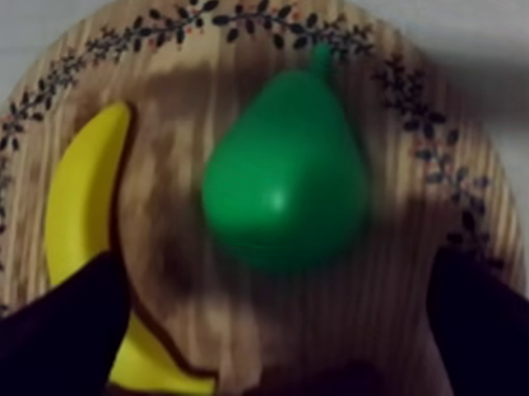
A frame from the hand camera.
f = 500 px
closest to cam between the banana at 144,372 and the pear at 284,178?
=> The pear.
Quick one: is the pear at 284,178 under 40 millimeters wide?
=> No.
